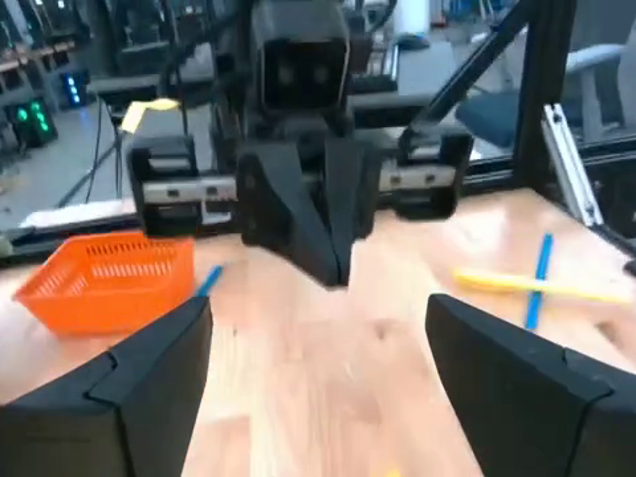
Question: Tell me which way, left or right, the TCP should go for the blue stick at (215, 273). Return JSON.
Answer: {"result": "left"}

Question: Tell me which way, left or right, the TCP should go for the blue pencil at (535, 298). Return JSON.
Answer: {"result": "right"}

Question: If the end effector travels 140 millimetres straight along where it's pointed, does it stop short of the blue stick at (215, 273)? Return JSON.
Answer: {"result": true}

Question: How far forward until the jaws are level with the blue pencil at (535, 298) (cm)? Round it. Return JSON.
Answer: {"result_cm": 24}

